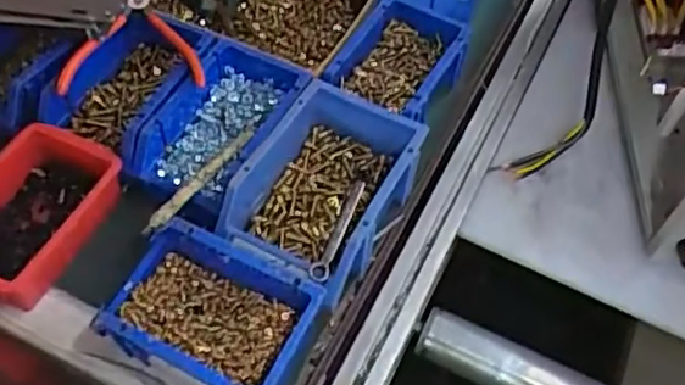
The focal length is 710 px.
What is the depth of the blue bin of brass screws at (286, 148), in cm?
63.5
